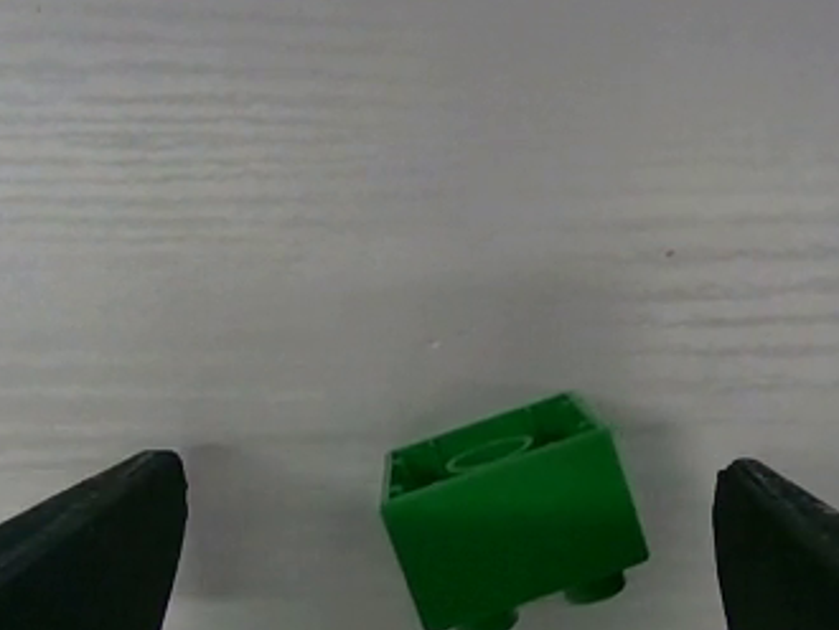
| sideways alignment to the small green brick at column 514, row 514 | 10 millimetres to the right |
